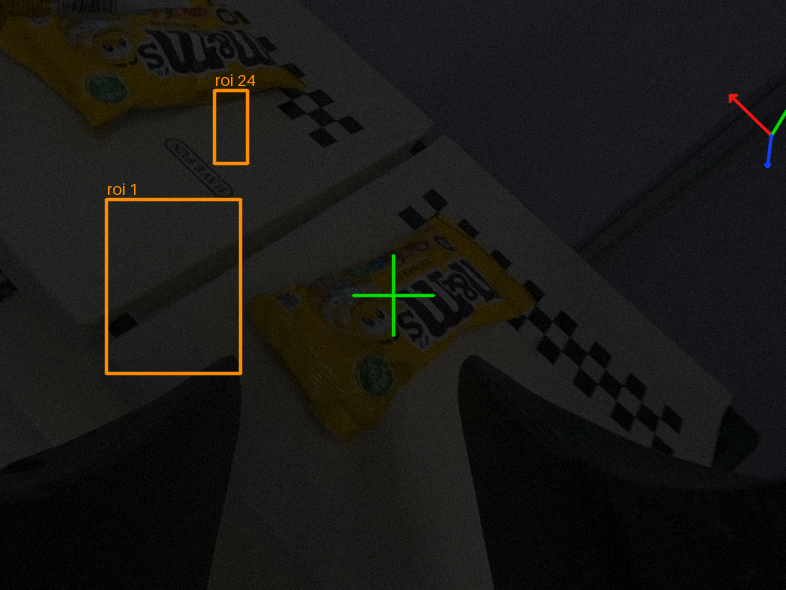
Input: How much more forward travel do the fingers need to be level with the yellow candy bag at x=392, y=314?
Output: approx. 47 mm
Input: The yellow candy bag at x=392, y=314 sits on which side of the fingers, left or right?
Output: right
